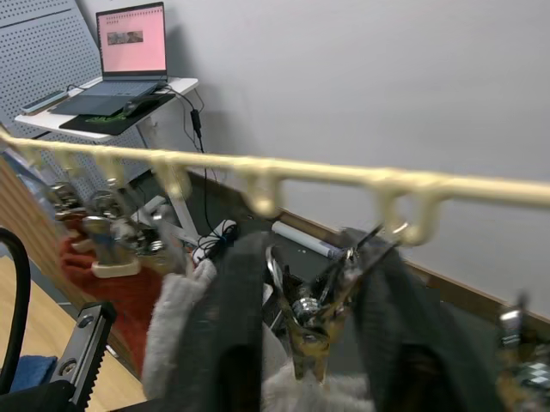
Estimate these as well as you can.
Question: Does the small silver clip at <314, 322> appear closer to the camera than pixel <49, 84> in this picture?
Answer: Yes.

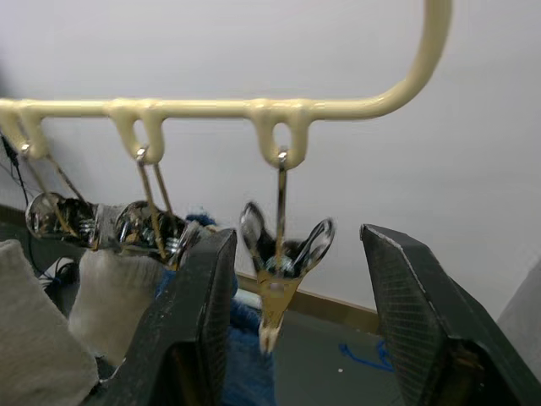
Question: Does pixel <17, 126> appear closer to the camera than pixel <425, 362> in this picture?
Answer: No.

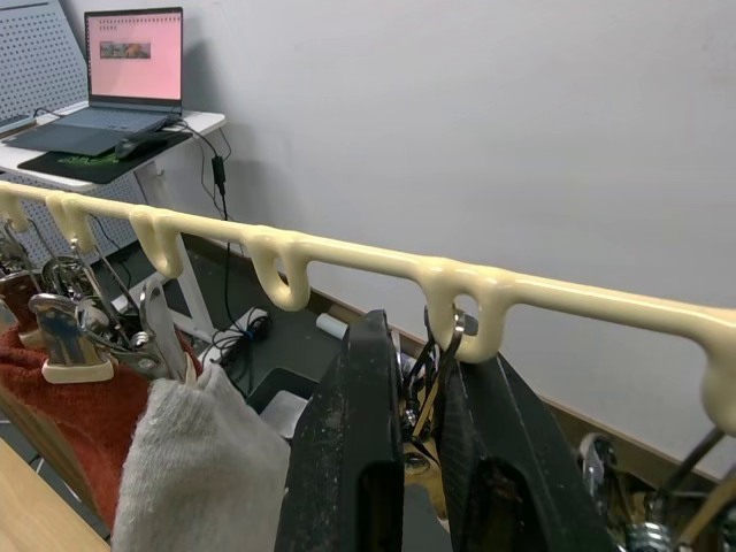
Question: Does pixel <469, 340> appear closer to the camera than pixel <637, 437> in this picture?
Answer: Yes.

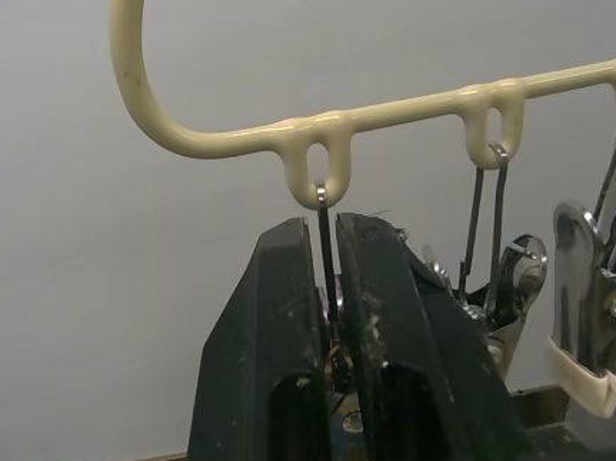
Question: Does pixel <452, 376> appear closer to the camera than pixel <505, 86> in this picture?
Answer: Yes.

